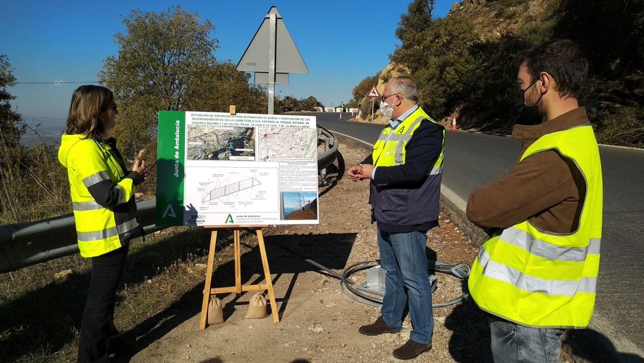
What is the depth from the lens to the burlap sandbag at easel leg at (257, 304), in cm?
381.4
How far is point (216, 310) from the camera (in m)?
3.711
